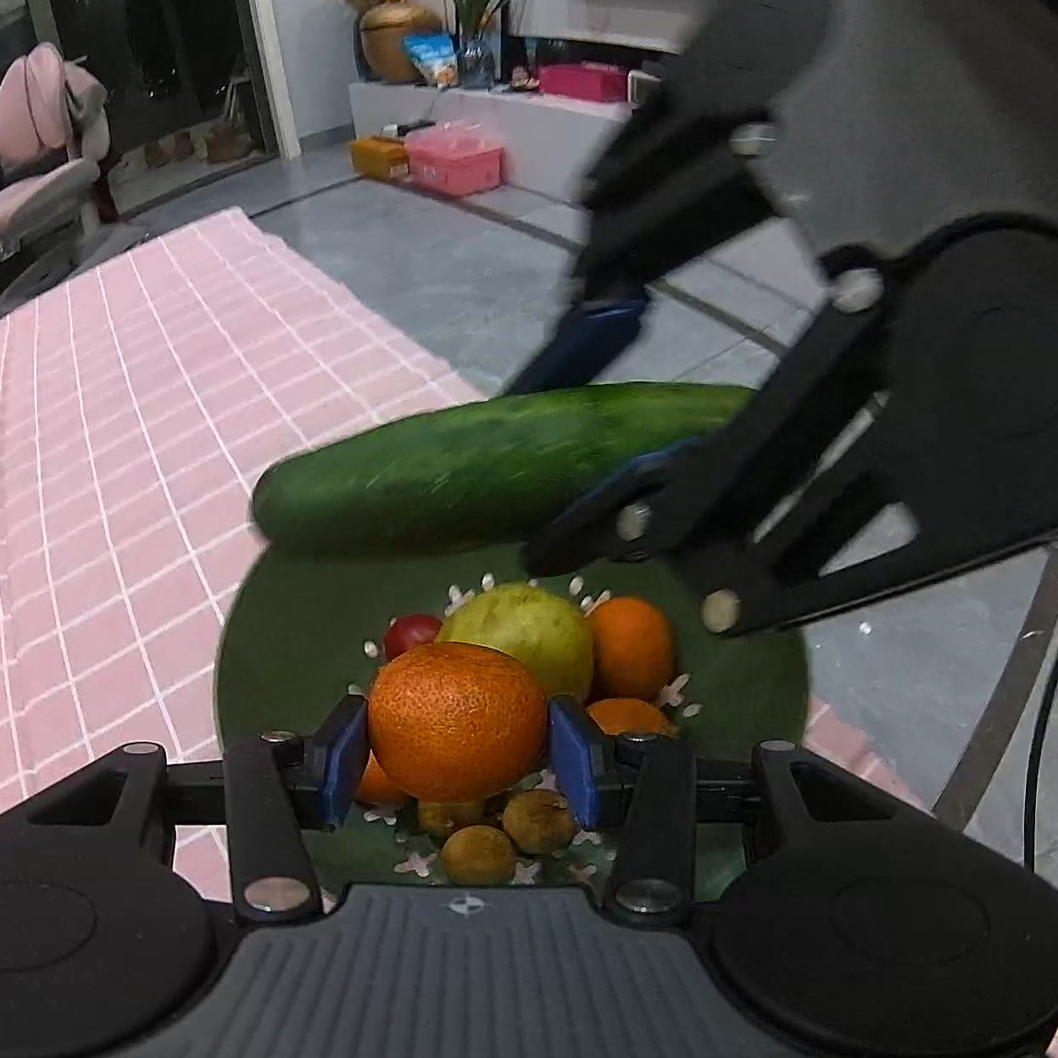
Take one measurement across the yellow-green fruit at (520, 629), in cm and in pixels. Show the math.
Actual size ≈ 5.1 cm
Opposite edges: (465, 602), (593, 666)
Apparent size = √((593 − 465)² + (666 − 602)²) = 143 px
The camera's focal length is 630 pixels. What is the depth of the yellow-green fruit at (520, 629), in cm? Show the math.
Distance = focal length × actual size / apparent size = 630 × 5.1 / 143 = 22.5 cm
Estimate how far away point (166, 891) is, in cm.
5.6
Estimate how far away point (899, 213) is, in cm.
6.2
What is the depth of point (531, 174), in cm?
168.2
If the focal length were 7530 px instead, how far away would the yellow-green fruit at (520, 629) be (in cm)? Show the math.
Distance = focal length × actual size / apparent size = 7530 × 5.1 / 143 = 268.6 cm
